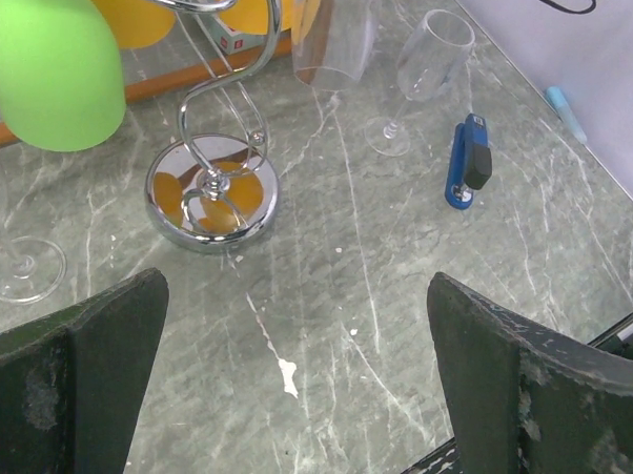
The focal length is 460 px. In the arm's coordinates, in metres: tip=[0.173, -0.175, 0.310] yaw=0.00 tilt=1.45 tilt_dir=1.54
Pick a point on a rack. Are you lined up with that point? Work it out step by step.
Rack: at (209, 161)
Spot straight below the gripper: (220, 420)
Gap right in the picture ~ -0.046 m
Gap up in the picture ~ 0.261 m
Picture right, in the arm's axes = (cos(yaw), sin(yaw)) = (cos(0.00), sin(0.00)) = (1.000, 0.000)
Picture up, in the arm's axes = (-sin(yaw), cos(yaw)) = (0.000, 1.000)
Move = gap right * picture right + gap up * picture up = -0.046 * (1.000, 0.000) + 0.261 * (0.000, 1.000) = (-0.046, 0.261) m
New position = tip + move = (0.173, -0.175) + (-0.046, 0.261) = (0.127, 0.086) m
Distance to move = sqrt((-0.046)**2 + 0.261**2) = 0.265 m
Lined up (within 0.02 m)? 0.265 >= 0.02, so no
